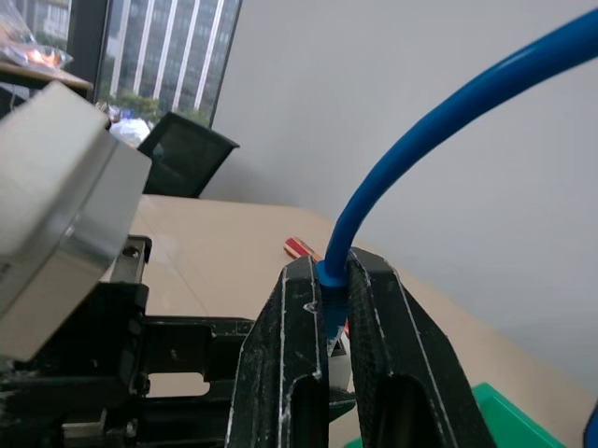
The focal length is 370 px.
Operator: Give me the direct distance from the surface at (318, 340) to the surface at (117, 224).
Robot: 5.2cm
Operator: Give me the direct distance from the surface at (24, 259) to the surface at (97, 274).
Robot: 1.4cm
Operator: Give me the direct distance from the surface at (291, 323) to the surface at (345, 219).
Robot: 2.6cm
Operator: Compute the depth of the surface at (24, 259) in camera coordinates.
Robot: 6.9cm
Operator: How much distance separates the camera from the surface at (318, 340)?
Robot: 6.4cm
